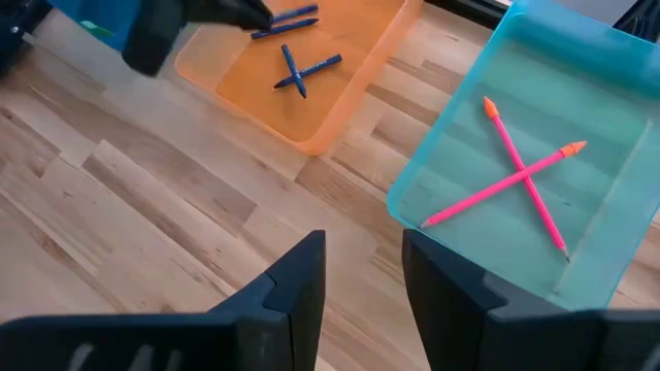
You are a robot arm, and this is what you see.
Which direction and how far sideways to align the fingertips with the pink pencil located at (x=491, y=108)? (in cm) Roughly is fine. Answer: right 16 cm
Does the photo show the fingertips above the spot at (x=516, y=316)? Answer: yes
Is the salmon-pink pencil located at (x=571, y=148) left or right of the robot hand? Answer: right
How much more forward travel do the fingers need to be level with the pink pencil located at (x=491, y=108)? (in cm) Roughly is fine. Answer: 27 cm
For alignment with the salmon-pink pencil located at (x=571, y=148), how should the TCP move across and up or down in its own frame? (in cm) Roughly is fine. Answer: right 23 cm / down 3 cm
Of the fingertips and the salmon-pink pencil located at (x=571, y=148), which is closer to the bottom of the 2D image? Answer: the fingertips
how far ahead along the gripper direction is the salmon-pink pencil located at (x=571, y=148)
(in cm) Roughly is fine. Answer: 23 cm
